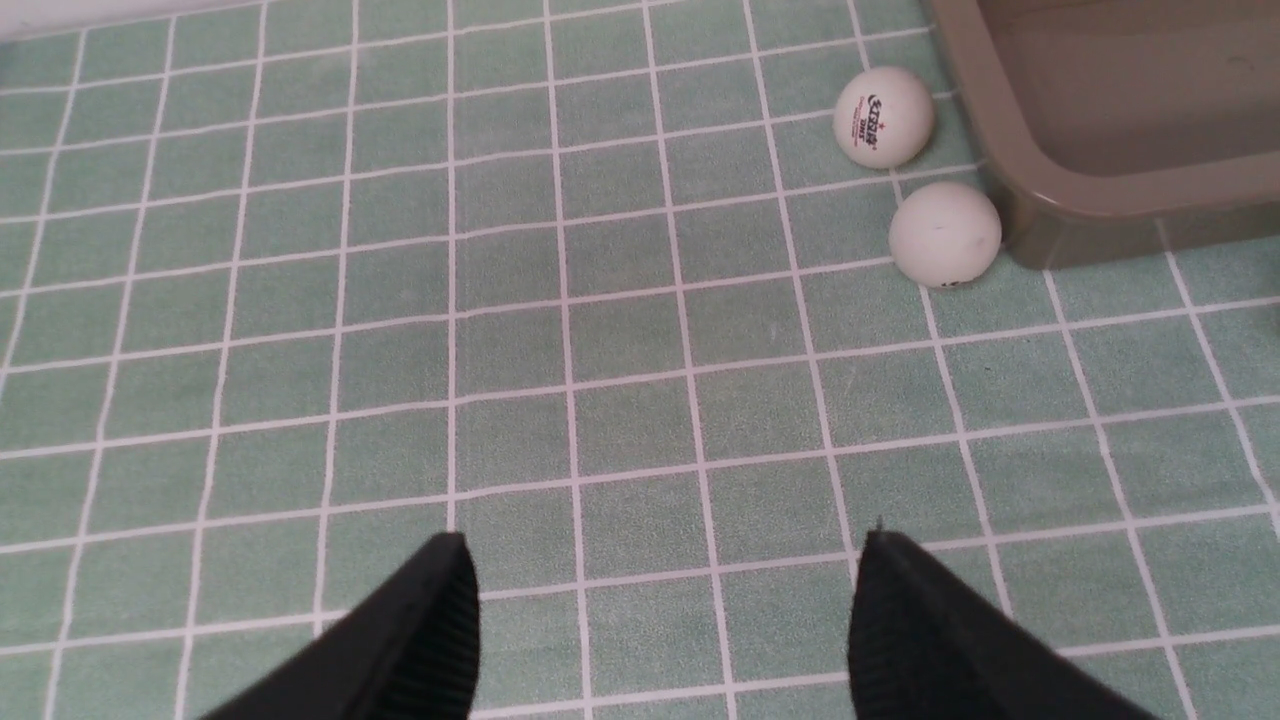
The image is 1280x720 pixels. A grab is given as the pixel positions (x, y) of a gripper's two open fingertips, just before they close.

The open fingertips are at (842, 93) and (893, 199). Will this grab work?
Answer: Yes

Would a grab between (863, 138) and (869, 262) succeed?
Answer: No

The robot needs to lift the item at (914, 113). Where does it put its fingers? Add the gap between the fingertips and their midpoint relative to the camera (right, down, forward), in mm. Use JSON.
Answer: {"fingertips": [[807, 130], [953, 153]], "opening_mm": 60, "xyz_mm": [98, -96, 378]}

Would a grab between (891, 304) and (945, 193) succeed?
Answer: Yes

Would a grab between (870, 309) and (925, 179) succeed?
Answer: Yes

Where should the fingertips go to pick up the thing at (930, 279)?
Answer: [[891, 333], [950, 173]]

